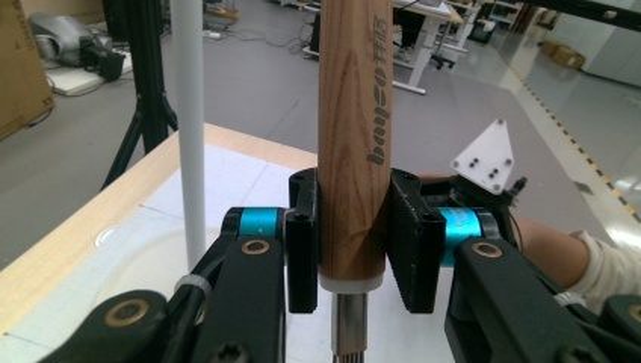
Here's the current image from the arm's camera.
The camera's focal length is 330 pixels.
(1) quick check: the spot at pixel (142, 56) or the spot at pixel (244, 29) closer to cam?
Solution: spot at pixel (142, 56)
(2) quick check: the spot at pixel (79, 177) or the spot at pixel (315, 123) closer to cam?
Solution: spot at pixel (79, 177)
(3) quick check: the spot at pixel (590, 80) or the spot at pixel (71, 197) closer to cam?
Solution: spot at pixel (71, 197)
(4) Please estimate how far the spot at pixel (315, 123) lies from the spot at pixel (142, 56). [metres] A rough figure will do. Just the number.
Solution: 1.2
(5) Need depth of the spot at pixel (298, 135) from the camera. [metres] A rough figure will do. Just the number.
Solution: 2.0
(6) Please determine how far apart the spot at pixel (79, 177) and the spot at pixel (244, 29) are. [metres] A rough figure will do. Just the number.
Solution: 2.5
